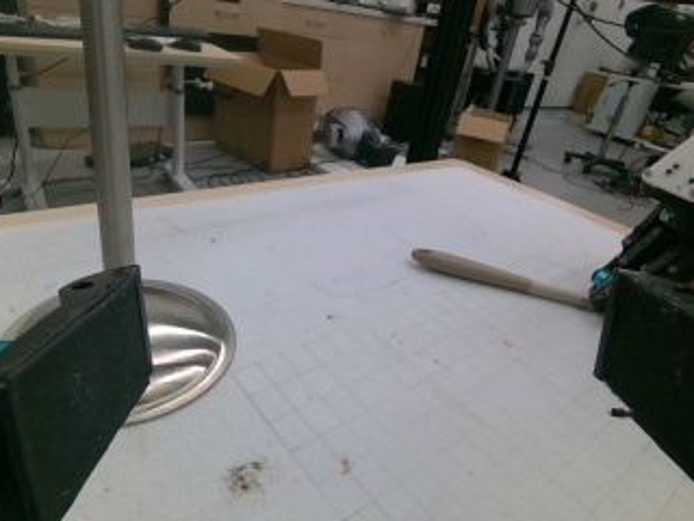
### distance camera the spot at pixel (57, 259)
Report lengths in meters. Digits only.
0.388

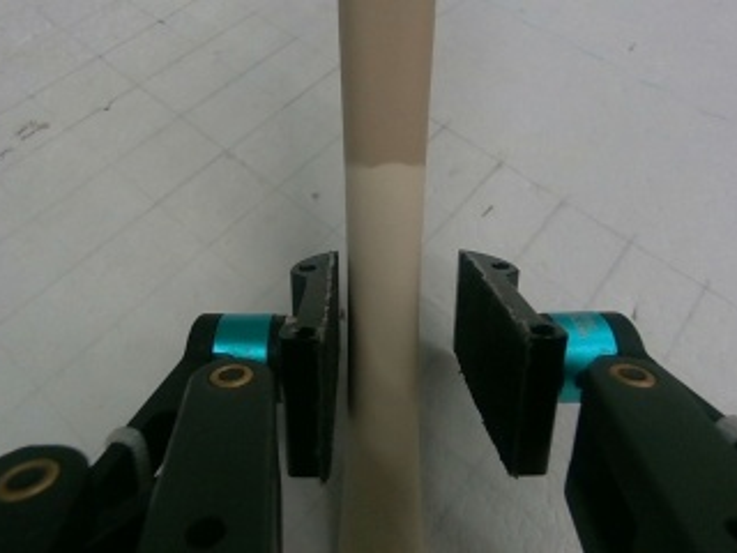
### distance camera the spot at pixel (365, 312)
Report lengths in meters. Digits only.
0.083

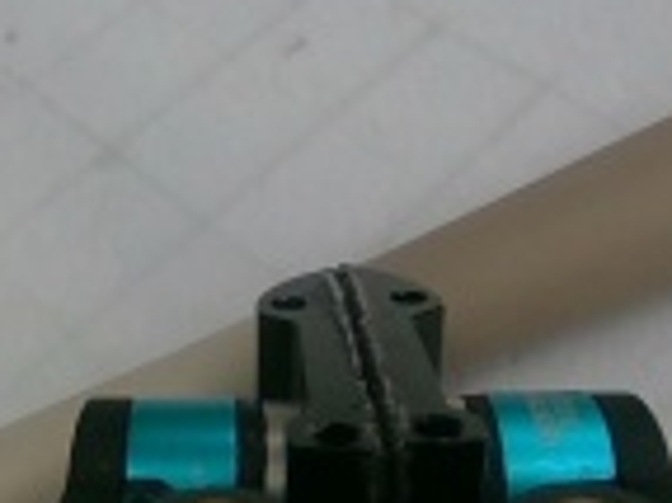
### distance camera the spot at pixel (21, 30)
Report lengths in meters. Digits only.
0.156

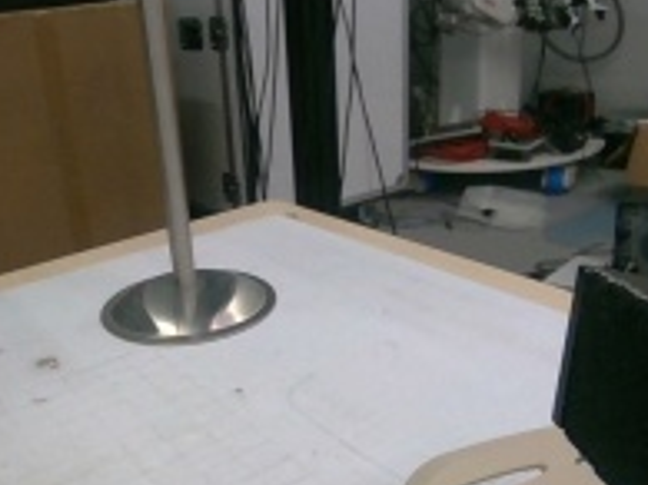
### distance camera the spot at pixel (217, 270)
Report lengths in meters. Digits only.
0.645

